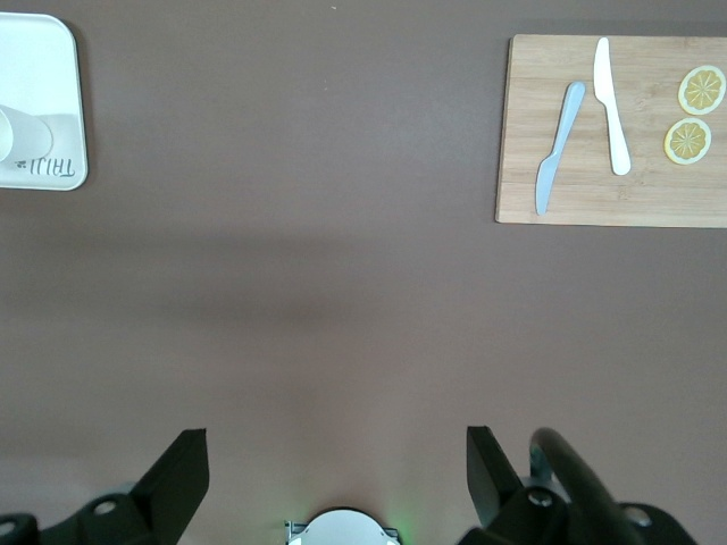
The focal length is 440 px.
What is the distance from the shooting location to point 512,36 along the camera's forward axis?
557mm

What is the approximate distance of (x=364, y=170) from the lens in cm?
60.1

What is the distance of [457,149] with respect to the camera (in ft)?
1.944

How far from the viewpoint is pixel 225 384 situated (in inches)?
26.63

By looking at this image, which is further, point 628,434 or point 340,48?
point 628,434

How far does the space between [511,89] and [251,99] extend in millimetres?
342

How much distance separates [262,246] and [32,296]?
0.361 meters

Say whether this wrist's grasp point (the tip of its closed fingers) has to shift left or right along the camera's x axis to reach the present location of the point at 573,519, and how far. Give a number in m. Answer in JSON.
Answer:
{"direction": "right", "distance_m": 0.057}

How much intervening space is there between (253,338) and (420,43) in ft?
1.546

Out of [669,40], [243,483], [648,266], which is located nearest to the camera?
[669,40]

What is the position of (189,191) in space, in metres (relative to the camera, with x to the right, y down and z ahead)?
(-0.248, -0.116, 0.612)

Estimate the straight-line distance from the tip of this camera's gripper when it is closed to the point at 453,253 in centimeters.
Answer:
48.8

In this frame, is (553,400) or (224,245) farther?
(553,400)

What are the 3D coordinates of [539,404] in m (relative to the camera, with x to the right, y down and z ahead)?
(0.266, 0.201, 0.673)

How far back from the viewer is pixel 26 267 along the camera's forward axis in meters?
0.642

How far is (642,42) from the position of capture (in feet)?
1.810

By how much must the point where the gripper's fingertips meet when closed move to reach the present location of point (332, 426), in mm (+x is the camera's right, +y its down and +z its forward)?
(-43, 179, 525)

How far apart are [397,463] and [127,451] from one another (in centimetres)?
43.6

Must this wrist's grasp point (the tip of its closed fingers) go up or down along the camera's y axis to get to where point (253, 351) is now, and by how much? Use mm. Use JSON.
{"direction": "down", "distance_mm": 57}

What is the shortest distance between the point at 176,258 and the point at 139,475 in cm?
37.6

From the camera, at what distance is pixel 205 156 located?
601 millimetres

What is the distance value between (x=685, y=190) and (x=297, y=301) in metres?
0.559

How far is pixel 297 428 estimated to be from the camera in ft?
2.267

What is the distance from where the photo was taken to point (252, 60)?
572mm

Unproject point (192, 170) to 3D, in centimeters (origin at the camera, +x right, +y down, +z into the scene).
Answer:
(-24.1, -14.3, 60.6)

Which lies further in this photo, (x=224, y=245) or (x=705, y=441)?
(x=705, y=441)

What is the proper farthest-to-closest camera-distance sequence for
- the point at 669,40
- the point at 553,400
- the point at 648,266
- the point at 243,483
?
the point at 243,483 → the point at 553,400 → the point at 648,266 → the point at 669,40
